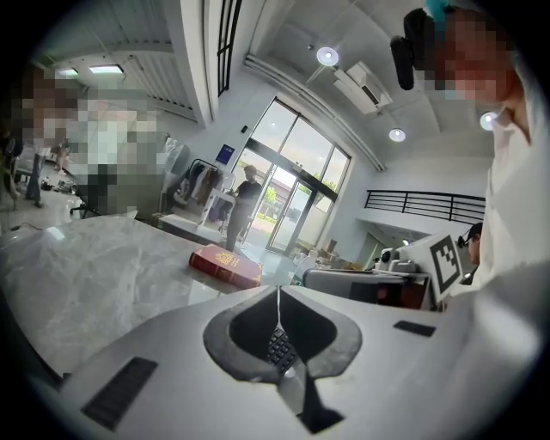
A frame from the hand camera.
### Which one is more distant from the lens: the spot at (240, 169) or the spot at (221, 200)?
The spot at (240, 169)

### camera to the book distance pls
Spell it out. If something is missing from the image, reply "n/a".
Forty-five centimetres

